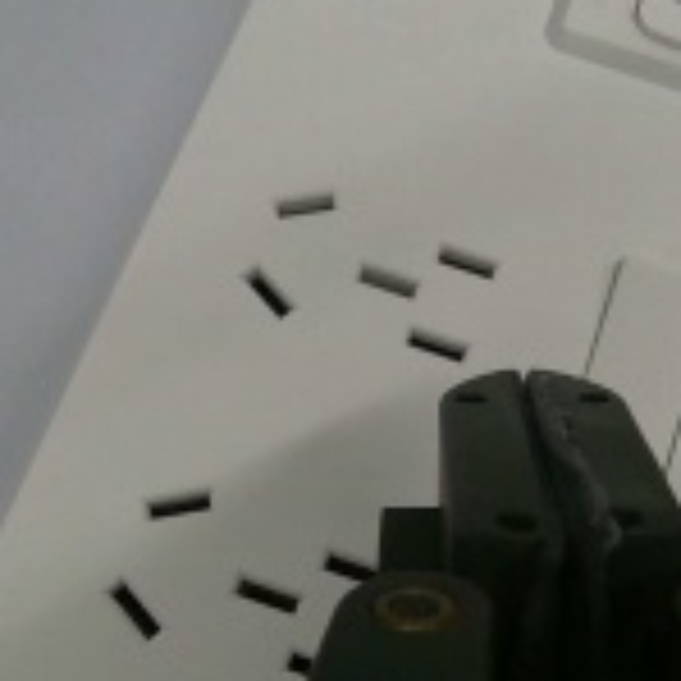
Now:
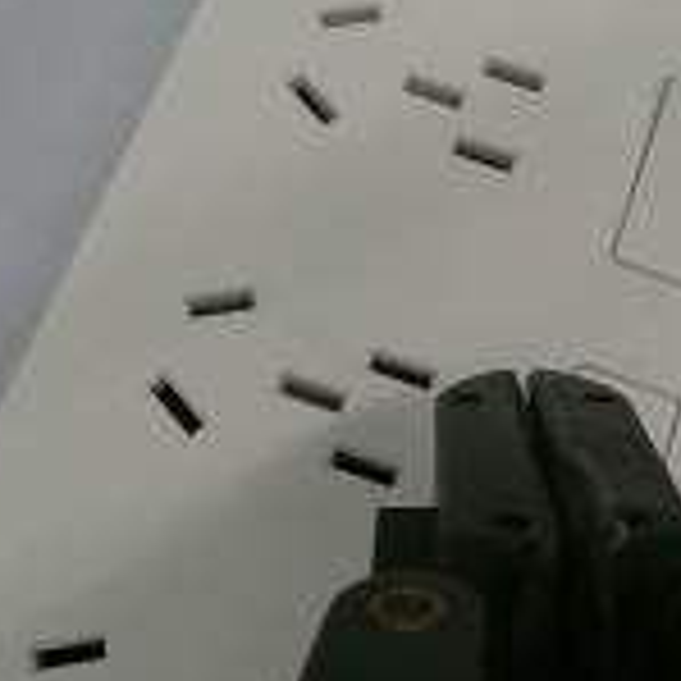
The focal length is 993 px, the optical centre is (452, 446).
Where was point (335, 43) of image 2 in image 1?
[291, 234]
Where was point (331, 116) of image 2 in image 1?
[287, 308]
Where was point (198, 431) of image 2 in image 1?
[156, 635]
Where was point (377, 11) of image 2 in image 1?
[332, 200]
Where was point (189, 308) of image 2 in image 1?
[147, 508]
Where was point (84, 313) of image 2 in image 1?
[44, 515]
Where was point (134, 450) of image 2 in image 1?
[92, 655]
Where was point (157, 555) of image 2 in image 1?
out of view
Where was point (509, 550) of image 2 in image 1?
on the gripper
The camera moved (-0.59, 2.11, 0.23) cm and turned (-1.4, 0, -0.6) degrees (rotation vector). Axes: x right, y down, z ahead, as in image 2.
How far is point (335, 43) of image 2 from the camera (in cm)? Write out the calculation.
In image 1: (291, 234)
Lens distortion: small
With the camera's turn undone = (291, 234) rotated by (1.4, 0, 0.6) degrees = (292, 207)
Disparity in y = 207 - 43 = 164 px
Pixels from centre = 207 - 446 = -239 px
Depth = (focal length * move down - pixels from centre * move ahead) / disparity = (993 * 2.11 - (-239) * 0.23) / 164 = (2095.23 - (-54.97)) / 164 = 2150.2 / 164 = 13.1 cm
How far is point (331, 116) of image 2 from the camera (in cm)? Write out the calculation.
In image 1: (287, 308)
Lens distortion: small
With the camera's turn undone = (287, 308) rotated by (1.4, 0, 0.6) degrees = (288, 281)
Disparity in y = 281 - 116 = 165 px
Pixels from centre = 281 - 446 = -165 px
Depth = (focal length * move down - pixels from centre * move ahead) / disparity = (993 * 2.11 - (-165) * 0.23) / 165 = (2095.23 - (-37.95)) / 165 = 2133.18 / 165 = 12.9 cm
